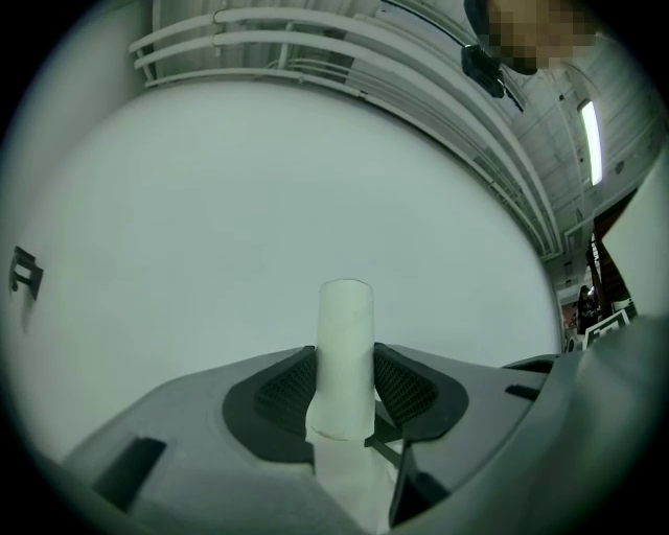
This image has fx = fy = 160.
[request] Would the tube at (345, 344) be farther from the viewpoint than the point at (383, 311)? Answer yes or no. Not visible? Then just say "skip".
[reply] no
